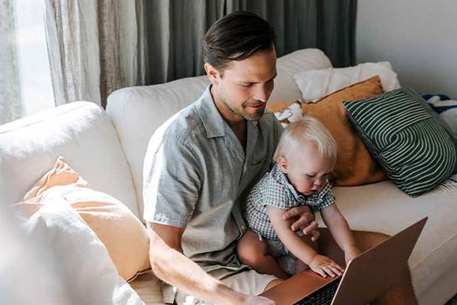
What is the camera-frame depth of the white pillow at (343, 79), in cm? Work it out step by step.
Opposite edges: (298, 89), (397, 73)
Physical size parallel to the image plane ~ 32.5 cm
Size in pixels = sqrt((397 - 298)**2 + (89 - 73)**2) = 100 px
Focal length ~ 750 px
Depth = focal length * physical size / size in pixels = 750 * 32.5 / 100 = 243.8 cm
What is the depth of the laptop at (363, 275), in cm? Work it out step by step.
Opposite edges: (262, 294), (416, 295)
Physical size parallel to the image plane ~ 27.4 cm
Size in pixels = sqrt((416 - 262)**2 + (295 - 294)**2) = 154 px
Depth = focal length * physical size / size in pixels = 750 * 27.4 / 154 = 133.4 cm
